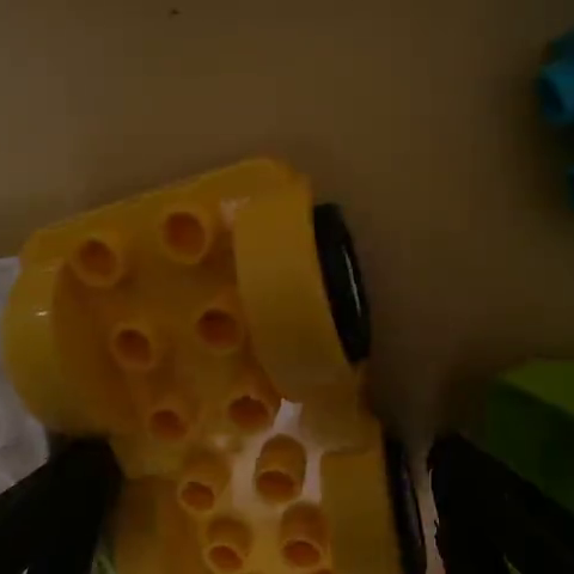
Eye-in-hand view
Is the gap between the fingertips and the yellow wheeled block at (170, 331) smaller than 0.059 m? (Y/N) Y.
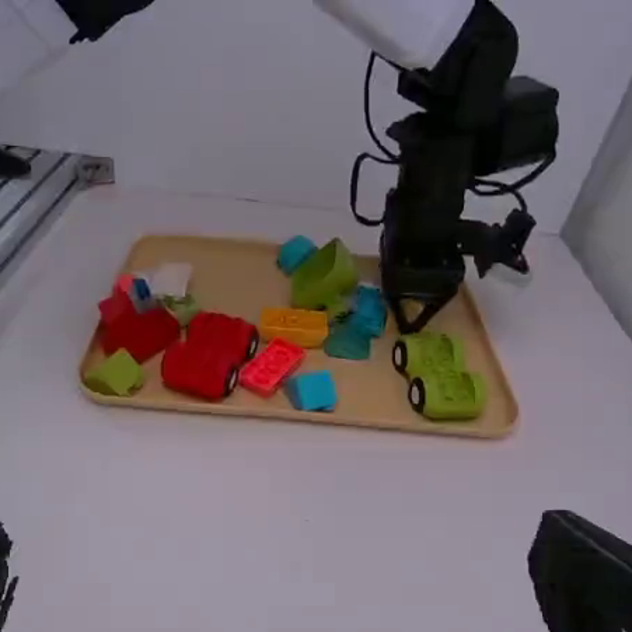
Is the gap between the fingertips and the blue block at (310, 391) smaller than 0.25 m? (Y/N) N.
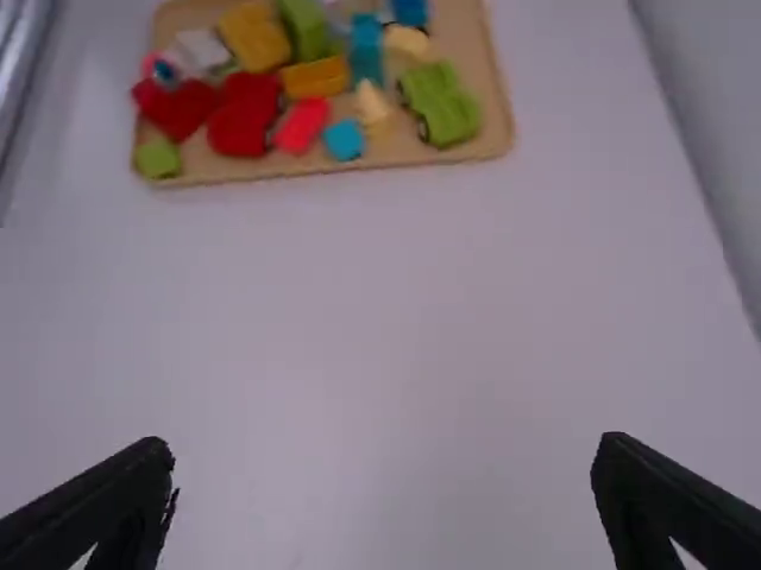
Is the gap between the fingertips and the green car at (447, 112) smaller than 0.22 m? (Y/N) N.
